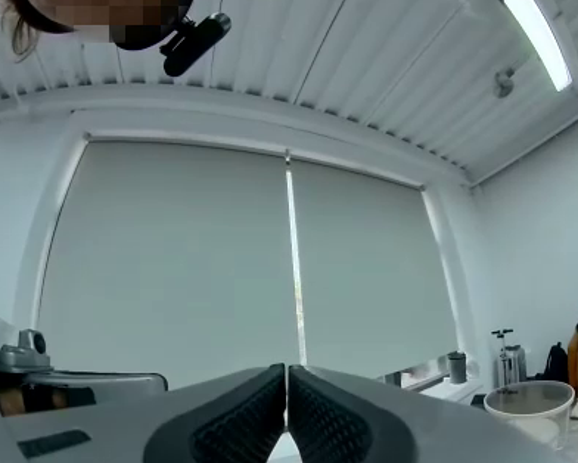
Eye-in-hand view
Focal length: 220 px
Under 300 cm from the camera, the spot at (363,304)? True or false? True.
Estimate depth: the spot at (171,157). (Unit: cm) 170.2
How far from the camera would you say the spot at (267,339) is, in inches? 53.6
